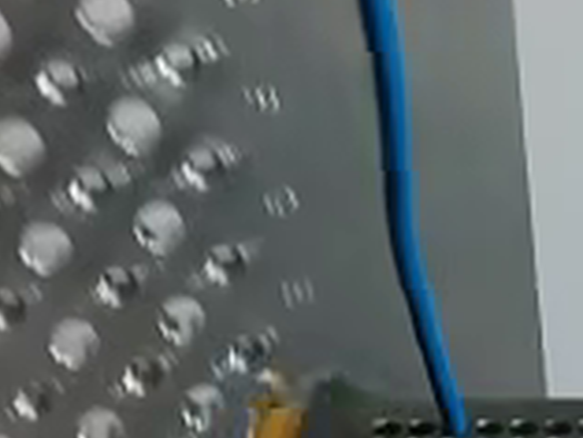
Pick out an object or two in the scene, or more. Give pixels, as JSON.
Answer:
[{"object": "blue cable", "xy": [395, 165]}]

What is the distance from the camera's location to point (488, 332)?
0.232 m

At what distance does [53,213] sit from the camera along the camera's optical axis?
0.212 m

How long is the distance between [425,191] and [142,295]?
58mm

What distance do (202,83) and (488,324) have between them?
0.077 m

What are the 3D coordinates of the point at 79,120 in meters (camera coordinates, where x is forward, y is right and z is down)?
(0.207, -0.037, -0.017)

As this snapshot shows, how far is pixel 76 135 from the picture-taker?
8.17 inches

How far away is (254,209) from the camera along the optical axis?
0.710 feet

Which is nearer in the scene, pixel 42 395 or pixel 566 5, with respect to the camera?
pixel 42 395

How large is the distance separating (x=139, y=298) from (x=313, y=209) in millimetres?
37

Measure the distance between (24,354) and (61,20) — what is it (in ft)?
0.208

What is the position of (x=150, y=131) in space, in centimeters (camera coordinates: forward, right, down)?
(20.9, -2.5, -1.5)

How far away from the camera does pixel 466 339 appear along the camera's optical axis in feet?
0.762

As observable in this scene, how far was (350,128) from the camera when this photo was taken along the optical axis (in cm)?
21.3

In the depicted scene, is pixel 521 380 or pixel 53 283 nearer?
pixel 53 283

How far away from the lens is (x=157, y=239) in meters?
0.216

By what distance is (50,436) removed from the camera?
227mm
